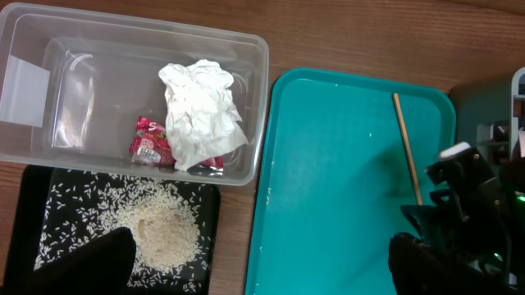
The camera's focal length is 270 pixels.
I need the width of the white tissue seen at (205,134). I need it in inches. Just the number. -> 3.9
